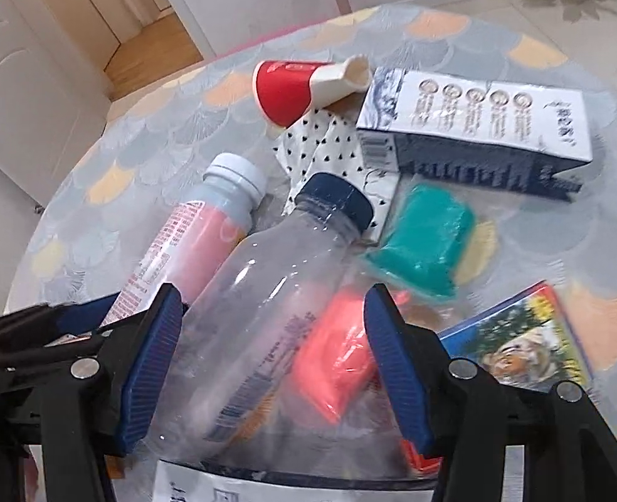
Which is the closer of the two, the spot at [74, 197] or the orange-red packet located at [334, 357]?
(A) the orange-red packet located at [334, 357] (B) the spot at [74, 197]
A
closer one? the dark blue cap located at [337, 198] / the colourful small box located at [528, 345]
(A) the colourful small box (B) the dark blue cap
A
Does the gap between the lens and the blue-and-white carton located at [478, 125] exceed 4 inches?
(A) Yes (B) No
A
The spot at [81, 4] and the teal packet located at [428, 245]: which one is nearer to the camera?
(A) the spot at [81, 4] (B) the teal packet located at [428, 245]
B
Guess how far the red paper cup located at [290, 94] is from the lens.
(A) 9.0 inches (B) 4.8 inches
A
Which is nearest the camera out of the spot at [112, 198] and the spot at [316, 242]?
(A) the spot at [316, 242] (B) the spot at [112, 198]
A
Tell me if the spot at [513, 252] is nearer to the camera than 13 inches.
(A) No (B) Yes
B
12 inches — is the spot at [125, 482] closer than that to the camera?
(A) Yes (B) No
A
